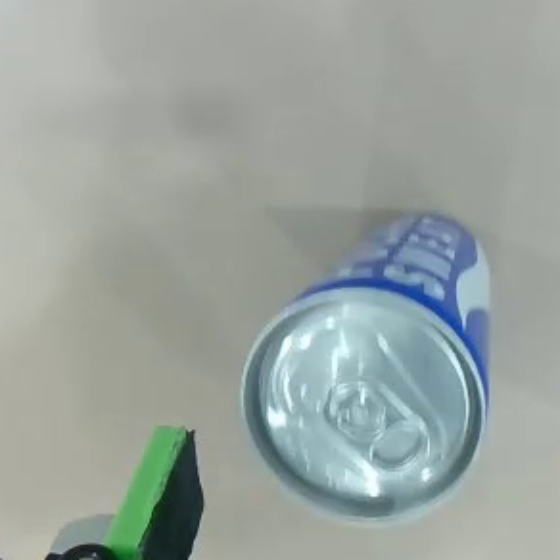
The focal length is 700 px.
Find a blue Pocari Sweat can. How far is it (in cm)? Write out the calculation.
Location: (365, 378)
Edge pixels: (316, 284), (468, 467)
Apparent size = √((468 − 316)² + (467 − 284)²) = 238 px
Actual size ≈ 5.1 cm
Depth = focal length × actual size ÷ apparent size = 700 × 5.1 ÷ 238 = 15.0 cm
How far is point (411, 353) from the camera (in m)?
0.138
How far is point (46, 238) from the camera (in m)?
0.298
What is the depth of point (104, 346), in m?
0.300
